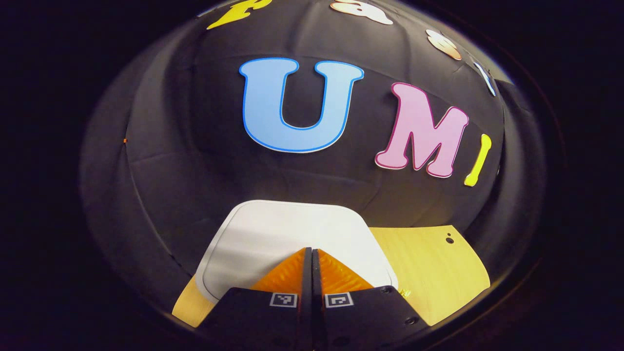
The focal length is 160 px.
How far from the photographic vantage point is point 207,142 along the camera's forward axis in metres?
0.413

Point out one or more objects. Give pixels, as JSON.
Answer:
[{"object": "wooden desktop", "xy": [434, 272]}, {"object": "small yellowish scrap", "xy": [404, 292]}]

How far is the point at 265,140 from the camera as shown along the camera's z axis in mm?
401

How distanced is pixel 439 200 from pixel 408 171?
11.55 inches

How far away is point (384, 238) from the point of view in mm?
571

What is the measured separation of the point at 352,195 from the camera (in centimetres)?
51.9

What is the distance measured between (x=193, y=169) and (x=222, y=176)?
0.132m

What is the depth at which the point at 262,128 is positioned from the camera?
0.383 metres

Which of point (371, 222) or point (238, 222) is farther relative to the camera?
point (371, 222)

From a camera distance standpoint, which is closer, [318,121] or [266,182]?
[318,121]

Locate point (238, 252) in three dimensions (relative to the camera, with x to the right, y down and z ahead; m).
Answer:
(-0.082, 0.093, 0.142)

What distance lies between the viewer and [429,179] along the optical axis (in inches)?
18.25

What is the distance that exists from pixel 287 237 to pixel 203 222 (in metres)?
0.628

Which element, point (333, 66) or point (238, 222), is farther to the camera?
point (333, 66)

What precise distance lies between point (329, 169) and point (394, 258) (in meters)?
0.458

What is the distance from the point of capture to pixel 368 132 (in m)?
0.397

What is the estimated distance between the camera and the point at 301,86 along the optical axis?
328mm

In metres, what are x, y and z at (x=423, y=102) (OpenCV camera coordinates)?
(0.331, -0.258, 0.321)
